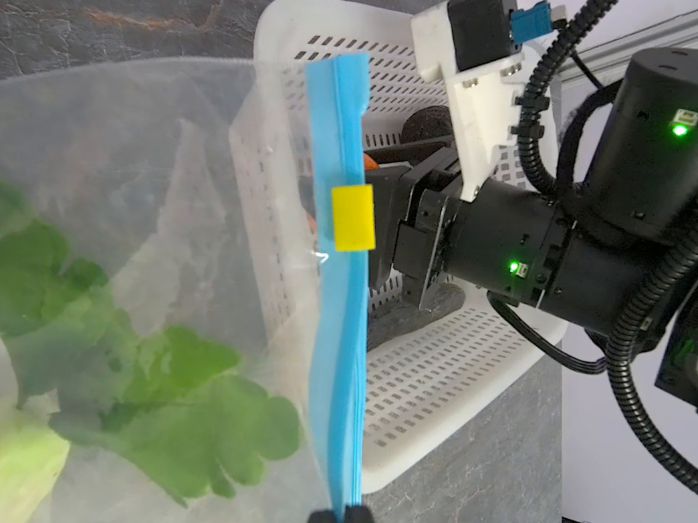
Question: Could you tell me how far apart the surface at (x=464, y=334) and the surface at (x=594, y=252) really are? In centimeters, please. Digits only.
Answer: 23.7

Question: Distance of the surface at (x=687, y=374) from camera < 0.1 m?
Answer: no

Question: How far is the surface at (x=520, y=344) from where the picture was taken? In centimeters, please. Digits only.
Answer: 43.0

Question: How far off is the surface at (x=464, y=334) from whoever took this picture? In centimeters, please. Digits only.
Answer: 44.7

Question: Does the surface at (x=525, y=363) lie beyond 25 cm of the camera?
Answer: yes

